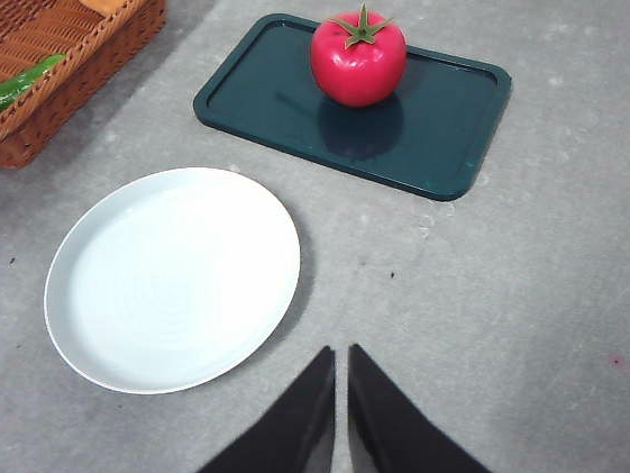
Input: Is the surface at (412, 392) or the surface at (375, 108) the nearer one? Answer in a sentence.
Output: Of the surface at (412, 392) and the surface at (375, 108), the lower depth value goes to the surface at (412, 392).
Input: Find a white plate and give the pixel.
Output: (174, 278)
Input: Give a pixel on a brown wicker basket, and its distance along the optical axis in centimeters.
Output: (49, 41), 54.5 centimetres
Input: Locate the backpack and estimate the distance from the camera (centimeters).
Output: I don't see the backpack anywhere in the frame.
